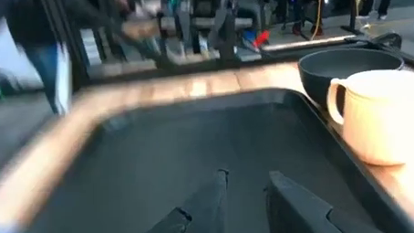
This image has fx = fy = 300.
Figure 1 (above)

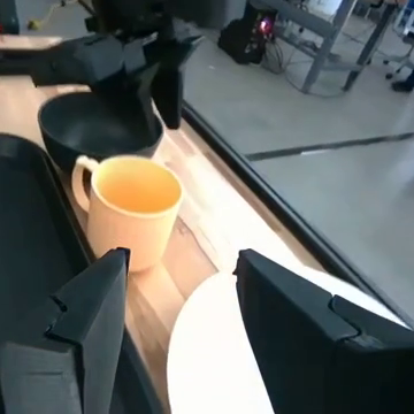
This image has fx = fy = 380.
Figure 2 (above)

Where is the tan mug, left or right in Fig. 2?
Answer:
left
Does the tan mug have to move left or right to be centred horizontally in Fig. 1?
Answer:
left
